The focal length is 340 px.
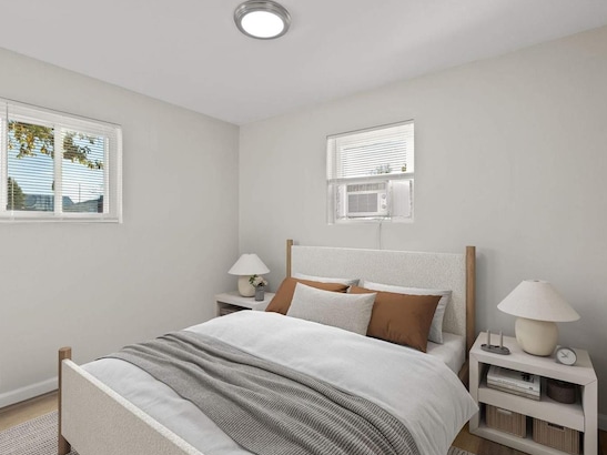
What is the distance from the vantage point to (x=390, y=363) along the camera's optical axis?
1.78 meters

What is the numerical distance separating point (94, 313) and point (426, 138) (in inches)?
125

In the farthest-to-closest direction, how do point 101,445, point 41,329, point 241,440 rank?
point 41,329, point 101,445, point 241,440

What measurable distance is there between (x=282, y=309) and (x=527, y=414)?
173 centimetres

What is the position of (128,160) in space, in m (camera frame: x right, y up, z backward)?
(-1.62, 0.62, -3.14)

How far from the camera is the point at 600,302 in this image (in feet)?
7.12

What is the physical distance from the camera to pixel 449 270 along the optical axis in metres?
2.60

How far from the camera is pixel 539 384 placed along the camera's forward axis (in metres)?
2.02

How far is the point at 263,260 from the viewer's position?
394cm

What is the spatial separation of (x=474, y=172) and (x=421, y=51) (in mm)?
975

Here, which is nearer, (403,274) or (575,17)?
(575,17)

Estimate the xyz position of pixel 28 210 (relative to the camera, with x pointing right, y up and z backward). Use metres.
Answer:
(-2.07, 0.13, -2.55)

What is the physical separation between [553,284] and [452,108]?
1.47 metres

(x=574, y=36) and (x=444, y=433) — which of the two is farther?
(x=574, y=36)

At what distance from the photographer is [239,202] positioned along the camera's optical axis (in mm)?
4182

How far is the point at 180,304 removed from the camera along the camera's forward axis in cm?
356

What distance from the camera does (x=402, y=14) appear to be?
203 centimetres

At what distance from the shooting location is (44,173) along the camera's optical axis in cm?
264

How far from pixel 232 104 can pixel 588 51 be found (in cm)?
287

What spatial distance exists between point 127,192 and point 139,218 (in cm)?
26

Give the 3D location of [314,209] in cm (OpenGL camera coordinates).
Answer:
(11, 19, -351)

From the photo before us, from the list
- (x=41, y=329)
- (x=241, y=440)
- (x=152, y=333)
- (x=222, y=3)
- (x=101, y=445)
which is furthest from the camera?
(x=152, y=333)

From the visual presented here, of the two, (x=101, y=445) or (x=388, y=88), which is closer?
(x=101, y=445)
